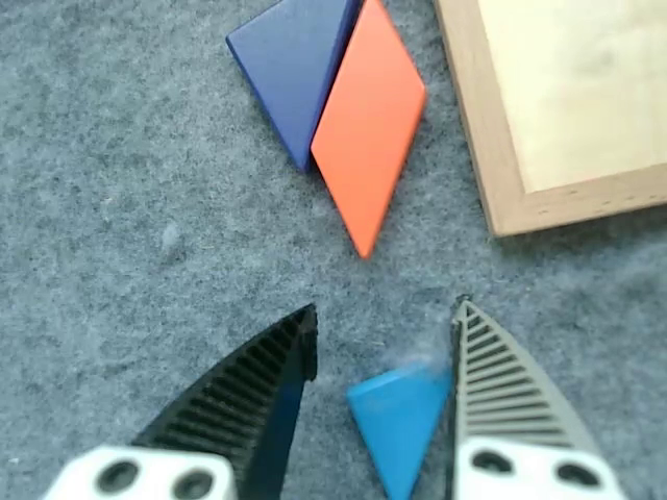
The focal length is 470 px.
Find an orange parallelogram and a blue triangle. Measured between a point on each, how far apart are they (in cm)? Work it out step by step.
Orange parallelogram: pixel (373, 108), depth ≈ 12.4 cm
Blue triangle: pixel (288, 51), depth ≈ 12.9 cm
Difference in the image plane ≈ 2.9 cm
Depth difference = 12.9 − 12.4 = 0.5 cm
Straight-line distance = √(difference in the image plane² + depth difference²) = √(2.9² + 0.5²) = 2.9 cm
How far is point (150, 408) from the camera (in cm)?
13.9
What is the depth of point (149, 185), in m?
0.14
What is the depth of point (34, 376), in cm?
14.6
